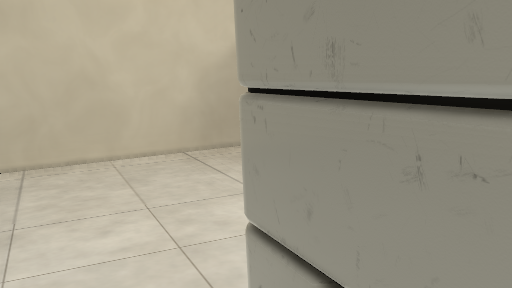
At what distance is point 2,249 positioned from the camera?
5.115 ft

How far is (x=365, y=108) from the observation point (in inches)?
6.51

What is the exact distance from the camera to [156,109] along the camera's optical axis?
316.8 cm

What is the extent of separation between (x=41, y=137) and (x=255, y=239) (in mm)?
2943

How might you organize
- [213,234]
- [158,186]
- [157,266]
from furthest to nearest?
1. [158,186]
2. [213,234]
3. [157,266]

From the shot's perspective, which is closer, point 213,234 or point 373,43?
point 373,43

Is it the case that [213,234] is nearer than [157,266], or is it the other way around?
[157,266]

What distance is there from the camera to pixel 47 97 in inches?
113.59

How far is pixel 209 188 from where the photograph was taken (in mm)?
2241

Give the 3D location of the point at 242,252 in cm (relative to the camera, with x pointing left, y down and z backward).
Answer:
(4.1, 33.1, -143.9)

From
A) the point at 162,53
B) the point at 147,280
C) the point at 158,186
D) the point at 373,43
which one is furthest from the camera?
the point at 162,53

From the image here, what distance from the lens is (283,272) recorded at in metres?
0.239

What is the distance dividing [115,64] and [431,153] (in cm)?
308.3

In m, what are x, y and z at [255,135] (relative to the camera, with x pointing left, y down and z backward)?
(0.000, -0.005, -0.253)

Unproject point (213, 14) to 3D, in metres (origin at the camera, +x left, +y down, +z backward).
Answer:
(0.293, -0.892, -3.247)

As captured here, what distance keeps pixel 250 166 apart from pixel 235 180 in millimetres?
2125

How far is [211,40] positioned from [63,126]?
112.8 cm

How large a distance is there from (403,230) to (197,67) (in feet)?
10.424

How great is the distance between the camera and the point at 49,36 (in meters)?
2.848

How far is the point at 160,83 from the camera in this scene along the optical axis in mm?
3157

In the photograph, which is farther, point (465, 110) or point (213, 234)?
point (213, 234)

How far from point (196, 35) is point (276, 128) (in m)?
3.105

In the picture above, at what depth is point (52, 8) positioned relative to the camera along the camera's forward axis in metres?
2.835
